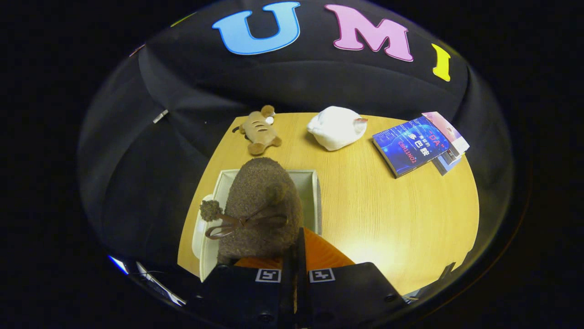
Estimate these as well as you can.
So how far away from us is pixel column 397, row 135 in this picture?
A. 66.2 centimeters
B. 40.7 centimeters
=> B
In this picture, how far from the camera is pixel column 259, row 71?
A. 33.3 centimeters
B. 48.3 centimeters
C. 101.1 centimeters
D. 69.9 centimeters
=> B
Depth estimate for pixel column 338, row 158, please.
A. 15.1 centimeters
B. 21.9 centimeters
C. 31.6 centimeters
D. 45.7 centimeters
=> D
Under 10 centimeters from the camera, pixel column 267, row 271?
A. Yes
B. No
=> A
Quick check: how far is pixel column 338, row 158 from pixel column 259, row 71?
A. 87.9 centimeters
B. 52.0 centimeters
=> B
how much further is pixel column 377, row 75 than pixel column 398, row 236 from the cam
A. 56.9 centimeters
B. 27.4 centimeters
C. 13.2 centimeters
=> C
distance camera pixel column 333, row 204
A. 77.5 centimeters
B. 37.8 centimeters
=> B
